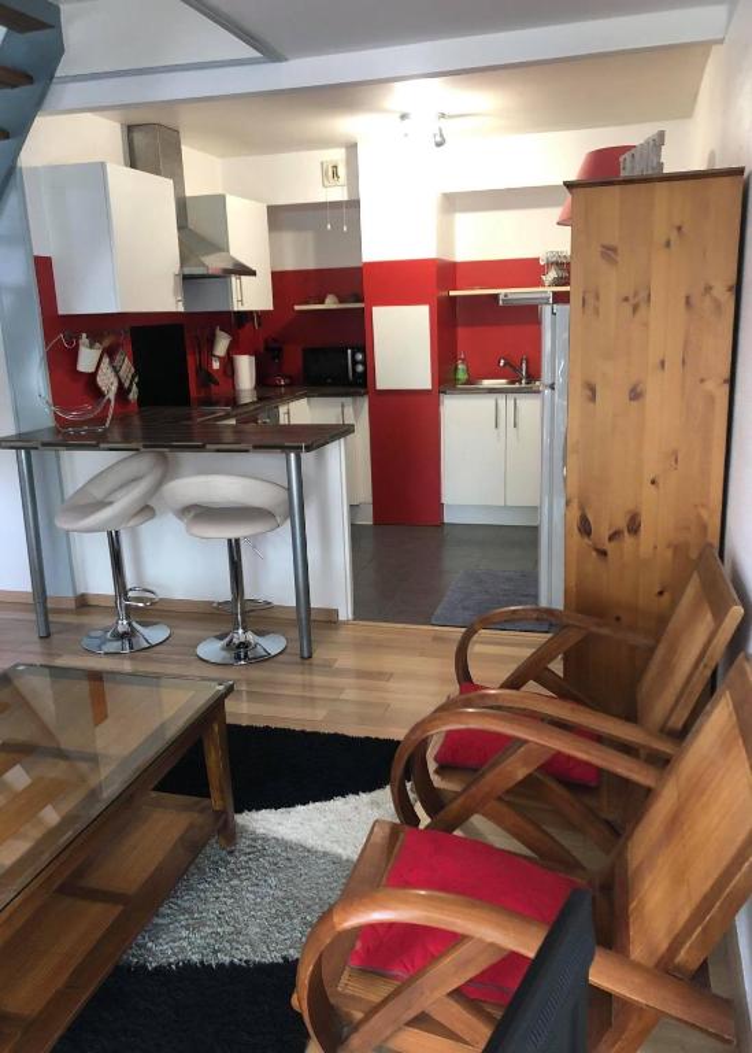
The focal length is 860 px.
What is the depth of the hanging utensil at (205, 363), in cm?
594.1
